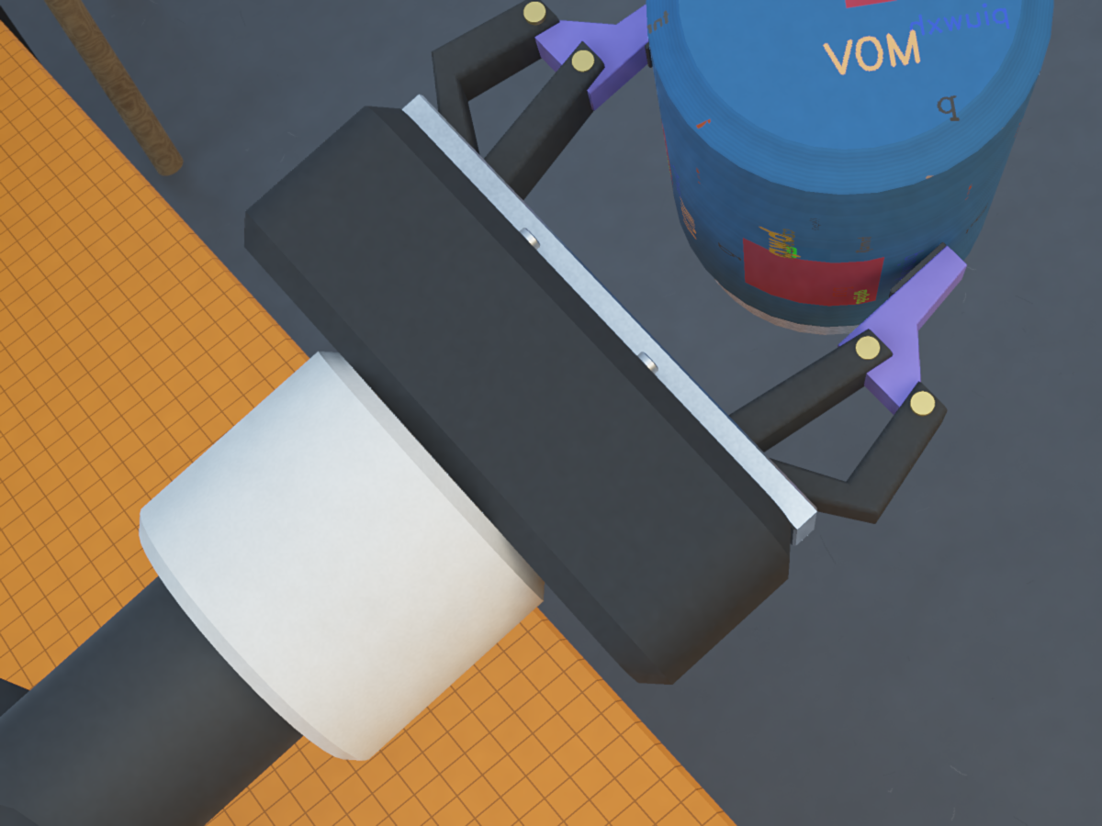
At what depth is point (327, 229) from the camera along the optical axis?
13.83 inches

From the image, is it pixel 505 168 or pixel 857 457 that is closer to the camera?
pixel 505 168

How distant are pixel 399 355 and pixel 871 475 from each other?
3.66 inches

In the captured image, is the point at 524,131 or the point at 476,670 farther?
the point at 476,670

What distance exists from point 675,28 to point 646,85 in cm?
138.7

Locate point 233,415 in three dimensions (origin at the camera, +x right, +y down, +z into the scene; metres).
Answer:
(-0.117, 0.001, 0.671)

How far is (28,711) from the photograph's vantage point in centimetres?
35.0

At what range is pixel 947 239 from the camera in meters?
0.361

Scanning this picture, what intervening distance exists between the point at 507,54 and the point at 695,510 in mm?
109

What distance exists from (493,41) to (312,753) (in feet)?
0.926

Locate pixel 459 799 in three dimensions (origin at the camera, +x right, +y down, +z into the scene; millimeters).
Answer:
(-28, 118, 556)

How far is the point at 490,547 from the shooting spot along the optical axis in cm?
33.8

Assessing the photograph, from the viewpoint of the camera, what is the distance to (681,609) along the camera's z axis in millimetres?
330

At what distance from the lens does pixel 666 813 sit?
535 millimetres

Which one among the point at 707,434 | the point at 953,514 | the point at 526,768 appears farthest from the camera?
the point at 953,514

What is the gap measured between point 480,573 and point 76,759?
0.083 m

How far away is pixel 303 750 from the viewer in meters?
0.581

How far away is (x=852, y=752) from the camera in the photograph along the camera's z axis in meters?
1.258

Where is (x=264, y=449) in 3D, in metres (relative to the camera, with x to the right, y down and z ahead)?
(-0.054, 0.007, 0.342)

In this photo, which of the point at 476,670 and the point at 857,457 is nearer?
the point at 476,670

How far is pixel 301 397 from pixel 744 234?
9.1 centimetres

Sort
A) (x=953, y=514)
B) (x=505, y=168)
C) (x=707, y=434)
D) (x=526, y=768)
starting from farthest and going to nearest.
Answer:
(x=953, y=514)
(x=526, y=768)
(x=505, y=168)
(x=707, y=434)

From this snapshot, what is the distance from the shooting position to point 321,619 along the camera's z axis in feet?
1.088
